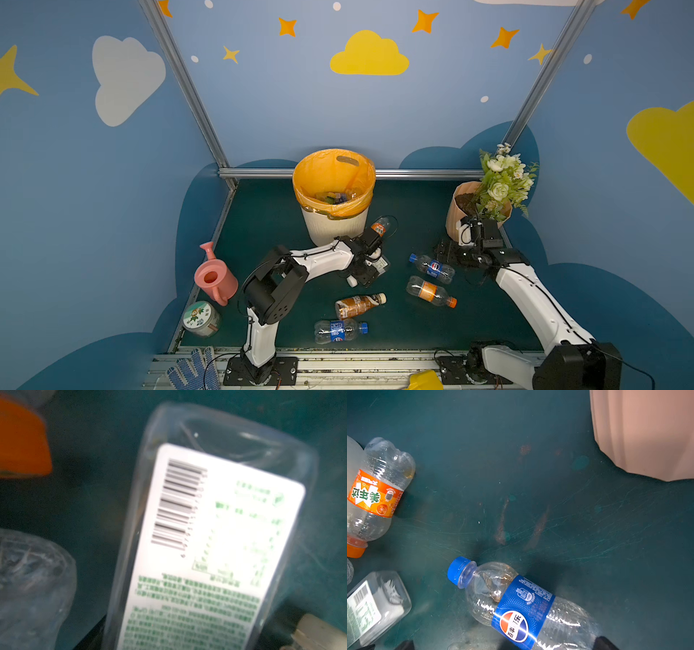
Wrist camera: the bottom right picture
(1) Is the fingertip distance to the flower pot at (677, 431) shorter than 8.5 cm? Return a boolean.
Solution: false
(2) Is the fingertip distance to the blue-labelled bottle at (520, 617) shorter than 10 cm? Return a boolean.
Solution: true
